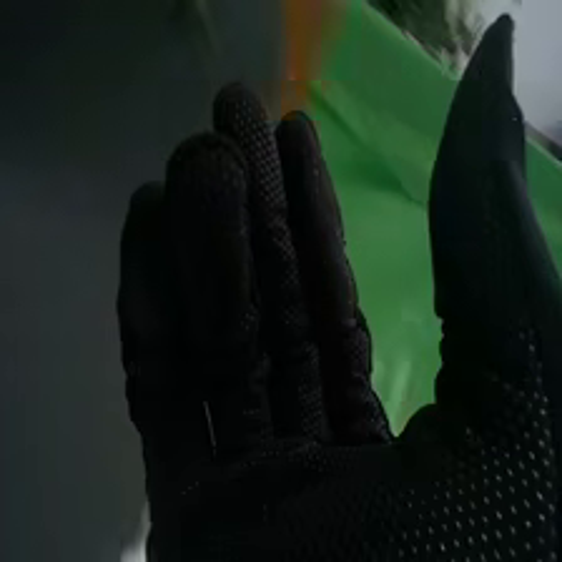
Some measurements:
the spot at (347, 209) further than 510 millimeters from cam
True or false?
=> true
